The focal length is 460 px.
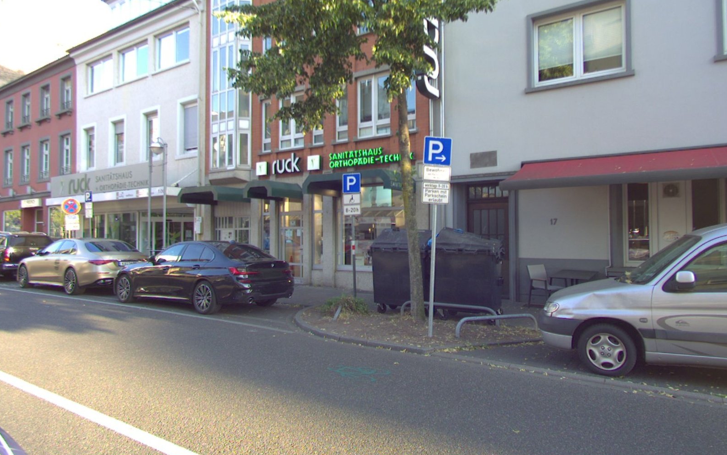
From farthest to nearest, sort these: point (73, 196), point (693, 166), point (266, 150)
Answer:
point (73, 196) > point (266, 150) > point (693, 166)

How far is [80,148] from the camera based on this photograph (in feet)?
69.8

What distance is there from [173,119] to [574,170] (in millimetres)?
14544

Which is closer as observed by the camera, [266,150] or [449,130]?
[449,130]

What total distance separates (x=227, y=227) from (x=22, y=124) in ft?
59.0

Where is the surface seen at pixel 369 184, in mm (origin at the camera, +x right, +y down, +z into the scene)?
(165, -1133, 12327)

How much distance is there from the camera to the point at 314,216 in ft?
44.3

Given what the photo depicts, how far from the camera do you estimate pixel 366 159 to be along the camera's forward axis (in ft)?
39.7

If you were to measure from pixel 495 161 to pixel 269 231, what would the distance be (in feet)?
26.4

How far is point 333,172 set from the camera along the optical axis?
507 inches

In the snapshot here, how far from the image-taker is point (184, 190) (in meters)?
14.5

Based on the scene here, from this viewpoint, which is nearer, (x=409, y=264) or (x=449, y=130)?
(x=409, y=264)

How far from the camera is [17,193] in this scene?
82.6 feet

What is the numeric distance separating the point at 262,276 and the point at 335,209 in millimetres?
4473

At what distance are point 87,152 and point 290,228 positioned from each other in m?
12.3

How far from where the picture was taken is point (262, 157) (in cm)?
1451

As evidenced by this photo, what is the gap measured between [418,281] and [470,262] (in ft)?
3.81

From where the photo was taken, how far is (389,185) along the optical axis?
10365 mm

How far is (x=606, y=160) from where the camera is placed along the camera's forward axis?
28.5 feet

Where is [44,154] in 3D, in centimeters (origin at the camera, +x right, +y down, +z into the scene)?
(-1659, -371, 2378)

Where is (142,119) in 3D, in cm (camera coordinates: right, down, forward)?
(-898, -427, 1850)

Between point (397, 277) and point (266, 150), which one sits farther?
point (266, 150)

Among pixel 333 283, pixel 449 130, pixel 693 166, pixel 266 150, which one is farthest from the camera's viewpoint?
pixel 266 150
